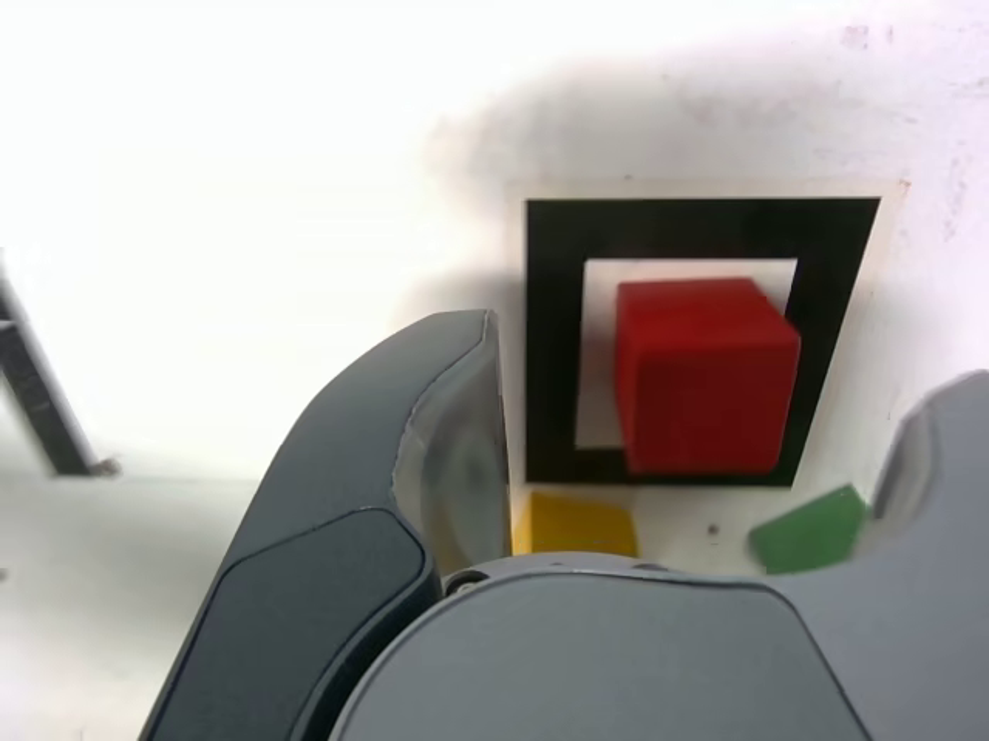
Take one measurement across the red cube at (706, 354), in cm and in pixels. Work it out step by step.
True size ≈ 5.6 cm
Edges: (706, 280), (706, 473)
Size in pixels = 473 - 280 = 193 px
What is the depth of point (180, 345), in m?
0.202
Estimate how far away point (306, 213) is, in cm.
17.6
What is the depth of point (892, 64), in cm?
14.7
